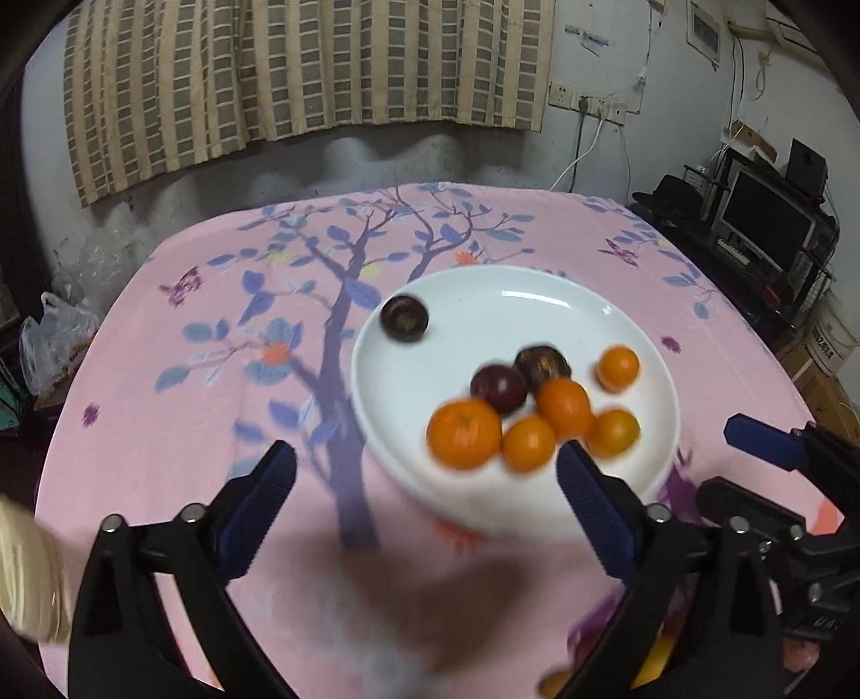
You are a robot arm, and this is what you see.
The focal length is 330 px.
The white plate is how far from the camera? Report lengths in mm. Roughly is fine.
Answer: Roughly 308mm
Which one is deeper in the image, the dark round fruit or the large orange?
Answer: The dark round fruit
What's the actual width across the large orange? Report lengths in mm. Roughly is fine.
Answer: Roughly 44mm
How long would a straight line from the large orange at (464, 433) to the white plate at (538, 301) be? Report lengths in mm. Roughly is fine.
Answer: Roughly 183mm
